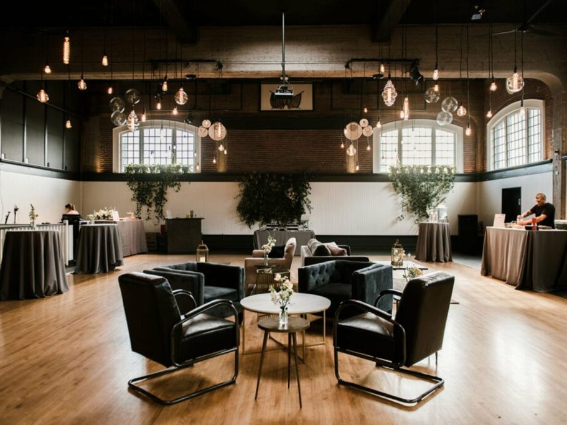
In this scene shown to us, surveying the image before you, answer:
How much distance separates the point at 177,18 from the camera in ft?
23.3

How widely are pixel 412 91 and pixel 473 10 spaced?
5065 millimetres

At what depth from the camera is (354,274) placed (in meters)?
3.89

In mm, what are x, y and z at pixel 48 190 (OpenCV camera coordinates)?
(-6687, -619, 10751)

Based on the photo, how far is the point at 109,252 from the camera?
802cm

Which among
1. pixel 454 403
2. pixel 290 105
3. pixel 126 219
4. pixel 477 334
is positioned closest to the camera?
pixel 454 403

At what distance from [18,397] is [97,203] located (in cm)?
1076

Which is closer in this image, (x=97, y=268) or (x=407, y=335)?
(x=407, y=335)

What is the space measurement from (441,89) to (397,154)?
246cm

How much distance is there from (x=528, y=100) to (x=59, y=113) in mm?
13037

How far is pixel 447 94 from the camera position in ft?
40.0

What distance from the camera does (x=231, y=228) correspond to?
40.6ft

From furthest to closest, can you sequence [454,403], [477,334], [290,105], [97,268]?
[97,268] → [290,105] → [477,334] → [454,403]

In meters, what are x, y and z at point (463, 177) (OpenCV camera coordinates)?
(5.79, -1.12, 12.25)

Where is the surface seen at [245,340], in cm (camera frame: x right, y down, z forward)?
(-40, 135, 401)

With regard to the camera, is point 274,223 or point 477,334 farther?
point 274,223

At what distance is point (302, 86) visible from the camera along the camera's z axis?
1216 centimetres

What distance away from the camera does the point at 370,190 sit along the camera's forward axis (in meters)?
12.3

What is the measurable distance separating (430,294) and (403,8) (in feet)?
19.4

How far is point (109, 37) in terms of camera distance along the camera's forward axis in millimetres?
8143

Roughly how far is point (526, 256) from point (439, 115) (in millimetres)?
2788

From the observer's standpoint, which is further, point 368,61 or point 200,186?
point 200,186

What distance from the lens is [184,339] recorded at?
2762mm
